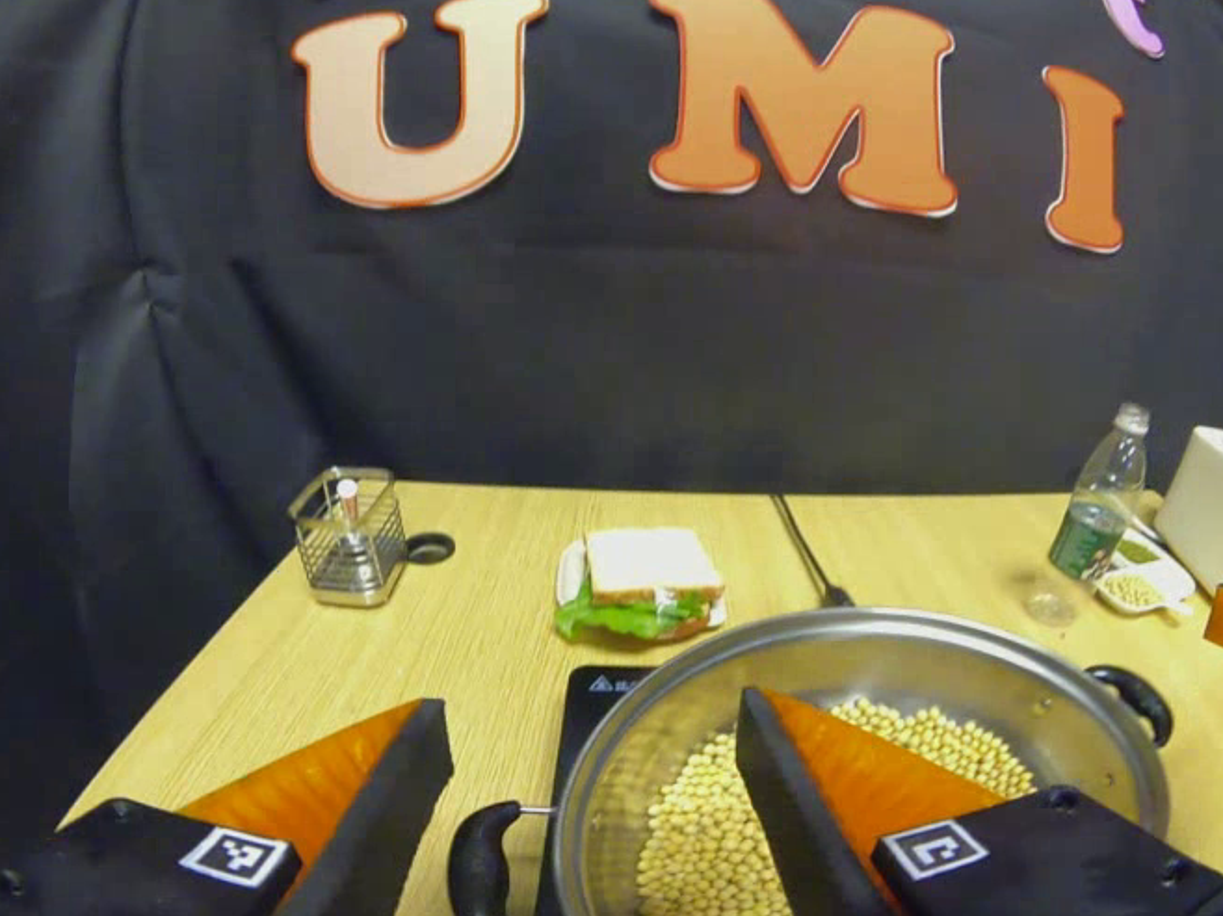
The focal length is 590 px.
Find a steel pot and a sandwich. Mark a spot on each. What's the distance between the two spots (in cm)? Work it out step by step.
Steel pot: at (900, 656), depth ≈ 25.7 cm
Sandwich: at (653, 582), depth ≈ 44.2 cm
Gap across the image ≈ 10.9 cm
Depth gap = 44.2 − 25.7 = 18.5 cm
Straight-line distance = √(gap across the image² + depth gap²) = √(10.9² + 18.5²) = 21.5 cm
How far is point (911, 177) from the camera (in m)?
0.530
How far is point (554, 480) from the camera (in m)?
0.756
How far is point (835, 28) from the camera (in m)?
0.455
